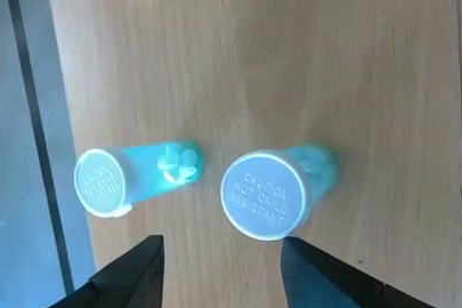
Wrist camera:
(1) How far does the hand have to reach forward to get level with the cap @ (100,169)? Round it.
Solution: 0.04 meters
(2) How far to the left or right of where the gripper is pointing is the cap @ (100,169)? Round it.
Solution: left by 0.05 meters
